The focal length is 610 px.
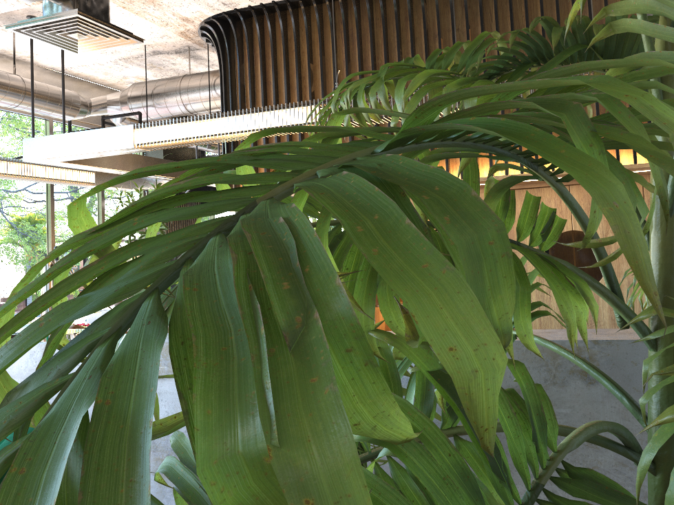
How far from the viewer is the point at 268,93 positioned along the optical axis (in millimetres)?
4738

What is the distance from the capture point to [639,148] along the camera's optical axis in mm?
468

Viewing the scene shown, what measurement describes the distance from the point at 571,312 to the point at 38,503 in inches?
36.5

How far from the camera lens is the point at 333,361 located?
0.31m

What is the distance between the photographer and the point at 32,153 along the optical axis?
4153 millimetres

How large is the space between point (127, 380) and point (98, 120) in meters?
10.5

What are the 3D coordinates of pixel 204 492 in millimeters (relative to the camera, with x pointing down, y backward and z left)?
(487, -1315, 267)

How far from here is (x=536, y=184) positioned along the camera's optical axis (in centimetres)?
439

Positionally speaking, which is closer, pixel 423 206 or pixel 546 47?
pixel 423 206

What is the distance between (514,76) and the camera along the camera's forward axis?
1.71 m

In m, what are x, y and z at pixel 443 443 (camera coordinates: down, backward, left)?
(0.27, -0.89, -0.15)

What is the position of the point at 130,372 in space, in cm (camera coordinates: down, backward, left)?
(6, -34, 11)

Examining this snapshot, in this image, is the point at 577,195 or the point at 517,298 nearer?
the point at 517,298

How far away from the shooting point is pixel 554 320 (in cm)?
440

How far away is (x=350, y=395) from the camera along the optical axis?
1.05 feet

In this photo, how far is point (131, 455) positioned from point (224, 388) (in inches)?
2.2

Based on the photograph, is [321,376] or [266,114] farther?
[266,114]

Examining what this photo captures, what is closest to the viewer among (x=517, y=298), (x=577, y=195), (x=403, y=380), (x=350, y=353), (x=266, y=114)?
(x=350, y=353)

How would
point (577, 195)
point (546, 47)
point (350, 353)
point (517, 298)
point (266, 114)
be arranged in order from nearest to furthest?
point (350, 353) < point (517, 298) < point (546, 47) < point (266, 114) < point (577, 195)

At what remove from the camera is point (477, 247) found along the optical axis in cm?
37

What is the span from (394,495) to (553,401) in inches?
73.6

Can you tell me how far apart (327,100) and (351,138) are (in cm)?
109

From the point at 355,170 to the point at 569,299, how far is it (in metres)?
0.73
